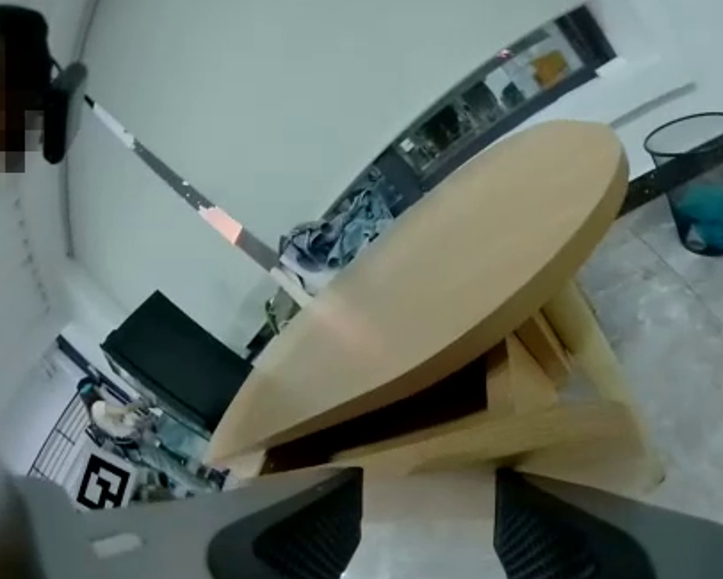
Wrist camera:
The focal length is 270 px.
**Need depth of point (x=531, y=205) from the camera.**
14.6 cm

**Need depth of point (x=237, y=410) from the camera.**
54.9 cm

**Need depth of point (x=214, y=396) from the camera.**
118.6 cm

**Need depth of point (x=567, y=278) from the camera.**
9.5 cm

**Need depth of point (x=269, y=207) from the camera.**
134.2 cm

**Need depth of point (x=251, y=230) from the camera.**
147.1 cm

